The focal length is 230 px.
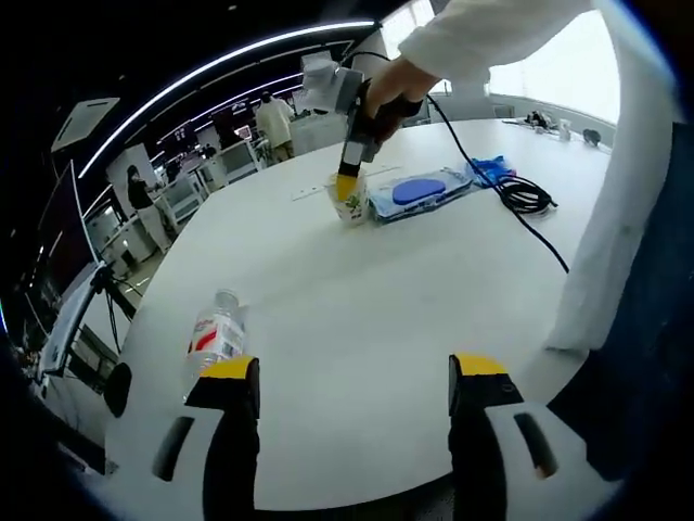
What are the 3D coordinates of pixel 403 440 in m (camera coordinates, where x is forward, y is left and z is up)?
(0.130, -0.038, -0.138)

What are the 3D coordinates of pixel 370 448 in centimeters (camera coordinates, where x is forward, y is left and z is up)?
(13.0, -1.2, -14.7)

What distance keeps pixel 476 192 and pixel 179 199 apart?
3160mm

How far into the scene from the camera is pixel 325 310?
253 mm

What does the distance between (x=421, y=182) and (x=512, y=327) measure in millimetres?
327

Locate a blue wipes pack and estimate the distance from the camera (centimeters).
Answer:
[418, 194], 38.7 centimeters

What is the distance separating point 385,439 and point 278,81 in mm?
6560

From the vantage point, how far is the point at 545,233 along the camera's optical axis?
0.833ft

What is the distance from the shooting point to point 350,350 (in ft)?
0.679

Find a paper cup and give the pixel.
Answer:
(349,202)

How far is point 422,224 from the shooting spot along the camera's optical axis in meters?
0.340

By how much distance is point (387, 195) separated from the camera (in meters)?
0.409

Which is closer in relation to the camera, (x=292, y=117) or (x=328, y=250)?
(x=328, y=250)

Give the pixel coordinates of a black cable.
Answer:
(521, 201)

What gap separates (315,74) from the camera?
207 millimetres

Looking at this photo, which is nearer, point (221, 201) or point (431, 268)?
point (431, 268)

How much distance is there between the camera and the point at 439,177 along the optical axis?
42.4 centimetres

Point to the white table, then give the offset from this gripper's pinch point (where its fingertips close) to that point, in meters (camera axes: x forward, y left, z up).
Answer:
(358,293), offset (0.137, -0.007, 0.009)

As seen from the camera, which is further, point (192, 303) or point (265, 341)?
point (192, 303)

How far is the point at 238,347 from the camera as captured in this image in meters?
0.204

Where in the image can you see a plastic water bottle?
(216, 330)

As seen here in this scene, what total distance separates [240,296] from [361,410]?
23.9 centimetres
